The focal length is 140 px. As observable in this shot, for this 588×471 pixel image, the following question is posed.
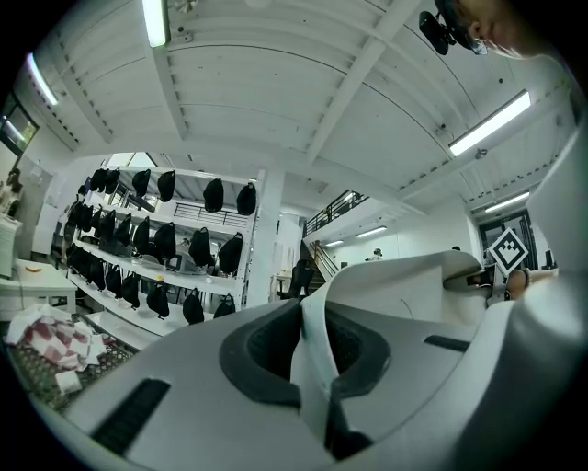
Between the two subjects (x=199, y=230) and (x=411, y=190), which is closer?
(x=199, y=230)

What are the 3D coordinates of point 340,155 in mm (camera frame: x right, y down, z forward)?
(660, -1155, 1848)

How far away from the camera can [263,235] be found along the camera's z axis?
57.51 inches

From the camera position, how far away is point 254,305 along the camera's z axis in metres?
1.26

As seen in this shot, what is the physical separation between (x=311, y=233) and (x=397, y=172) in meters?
4.56

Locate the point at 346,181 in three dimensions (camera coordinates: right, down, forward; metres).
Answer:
(0.802, -0.807, 2.040)

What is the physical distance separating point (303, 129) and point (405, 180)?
203.2 cm

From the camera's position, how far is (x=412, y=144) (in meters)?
1.35

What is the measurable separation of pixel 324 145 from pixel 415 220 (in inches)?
125.74

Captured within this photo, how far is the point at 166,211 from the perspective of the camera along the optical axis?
17.048ft

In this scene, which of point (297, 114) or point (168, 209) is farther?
point (168, 209)

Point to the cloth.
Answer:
(57, 337)

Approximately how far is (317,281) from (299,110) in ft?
14.46

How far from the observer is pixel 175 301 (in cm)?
178.7

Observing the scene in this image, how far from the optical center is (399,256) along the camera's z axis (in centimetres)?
333.6

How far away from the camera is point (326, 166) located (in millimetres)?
1956

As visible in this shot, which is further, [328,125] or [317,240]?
[317,240]

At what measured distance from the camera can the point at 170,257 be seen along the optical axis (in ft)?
2.52
